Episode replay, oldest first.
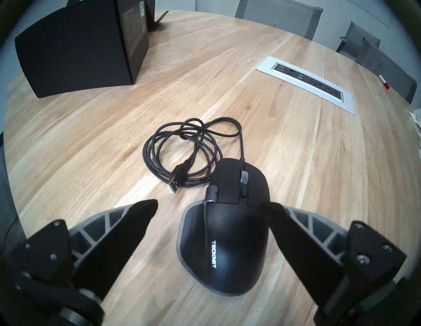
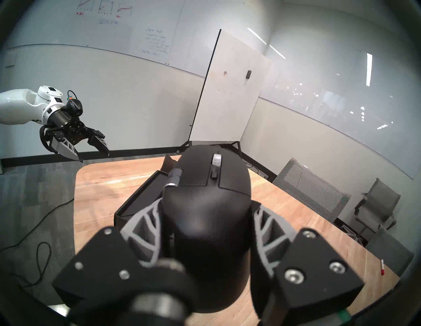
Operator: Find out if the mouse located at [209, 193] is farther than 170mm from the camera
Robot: no
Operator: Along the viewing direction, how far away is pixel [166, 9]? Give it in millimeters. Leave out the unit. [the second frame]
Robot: 1413
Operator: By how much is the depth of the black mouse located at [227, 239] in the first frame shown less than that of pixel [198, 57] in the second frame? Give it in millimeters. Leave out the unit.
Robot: 1854
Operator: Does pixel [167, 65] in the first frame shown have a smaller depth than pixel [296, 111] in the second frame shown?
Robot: yes
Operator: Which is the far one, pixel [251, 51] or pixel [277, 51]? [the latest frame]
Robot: pixel [277, 51]
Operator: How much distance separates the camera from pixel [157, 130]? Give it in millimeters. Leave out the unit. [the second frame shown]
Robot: 2168
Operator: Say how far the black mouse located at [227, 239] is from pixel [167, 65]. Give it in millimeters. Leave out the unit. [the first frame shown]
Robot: 362
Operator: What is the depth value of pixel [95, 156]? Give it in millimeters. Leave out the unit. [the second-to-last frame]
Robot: 188
